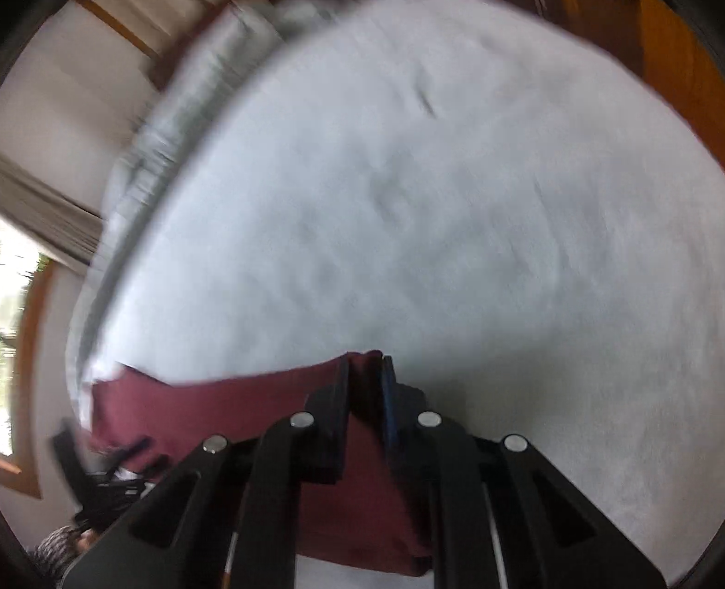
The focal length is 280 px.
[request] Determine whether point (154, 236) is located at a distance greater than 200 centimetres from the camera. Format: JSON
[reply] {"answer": false}
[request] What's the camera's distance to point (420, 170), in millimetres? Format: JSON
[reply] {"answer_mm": 232}
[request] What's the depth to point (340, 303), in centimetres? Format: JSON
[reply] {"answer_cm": 22.7}
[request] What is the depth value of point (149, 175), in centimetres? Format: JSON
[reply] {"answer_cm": 76.0}
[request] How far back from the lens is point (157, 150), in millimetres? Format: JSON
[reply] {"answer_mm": 773}
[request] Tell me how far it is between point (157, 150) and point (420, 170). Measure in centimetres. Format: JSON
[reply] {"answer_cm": 109.0}
